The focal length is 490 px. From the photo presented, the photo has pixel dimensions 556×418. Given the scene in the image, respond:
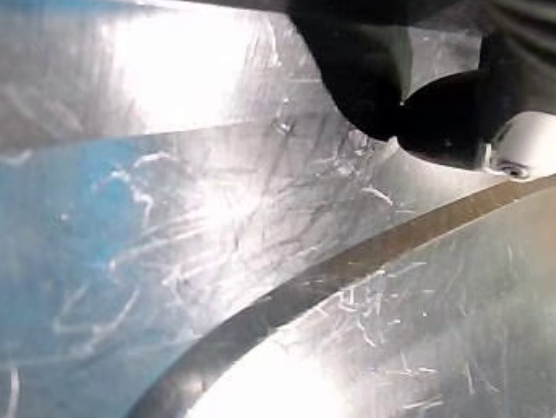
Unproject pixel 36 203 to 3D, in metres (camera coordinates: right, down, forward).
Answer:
(-0.035, -0.001, 0.070)

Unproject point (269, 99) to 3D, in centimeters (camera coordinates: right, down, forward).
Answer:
(-0.2, -2.2, 9.6)

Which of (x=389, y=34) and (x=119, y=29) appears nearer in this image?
(x=119, y=29)

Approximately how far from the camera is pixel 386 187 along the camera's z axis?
0.118 metres

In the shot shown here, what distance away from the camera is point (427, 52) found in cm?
12.2

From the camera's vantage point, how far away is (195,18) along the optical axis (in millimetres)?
85

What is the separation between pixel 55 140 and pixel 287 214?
0.046m

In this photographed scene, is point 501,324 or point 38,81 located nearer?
point 38,81

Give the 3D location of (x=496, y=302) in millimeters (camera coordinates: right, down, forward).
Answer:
(62, 26, 144)

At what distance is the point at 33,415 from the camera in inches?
2.72

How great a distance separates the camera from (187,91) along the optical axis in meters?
0.085

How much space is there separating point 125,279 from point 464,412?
10.0cm

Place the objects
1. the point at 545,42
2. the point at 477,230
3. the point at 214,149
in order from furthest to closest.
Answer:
the point at 477,230
the point at 214,149
the point at 545,42

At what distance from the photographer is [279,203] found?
9.9 centimetres

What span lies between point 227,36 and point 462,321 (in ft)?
0.314

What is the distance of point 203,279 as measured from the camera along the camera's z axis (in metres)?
0.088

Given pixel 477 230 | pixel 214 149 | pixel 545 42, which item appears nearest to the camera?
pixel 545 42

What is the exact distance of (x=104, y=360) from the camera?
7.6 centimetres

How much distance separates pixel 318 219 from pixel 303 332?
23mm

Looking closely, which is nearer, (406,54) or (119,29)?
(119,29)

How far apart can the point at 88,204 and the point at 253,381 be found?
47 millimetres

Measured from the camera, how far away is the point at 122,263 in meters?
0.078

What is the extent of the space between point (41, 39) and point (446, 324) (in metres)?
0.112
